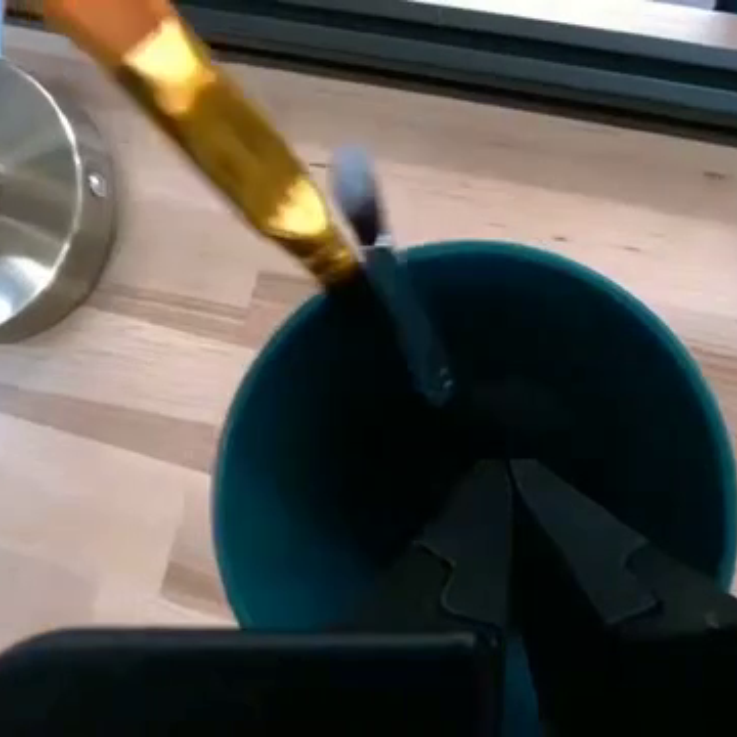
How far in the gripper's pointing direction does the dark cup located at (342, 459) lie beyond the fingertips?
2.5 cm
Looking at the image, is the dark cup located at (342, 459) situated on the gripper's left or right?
left
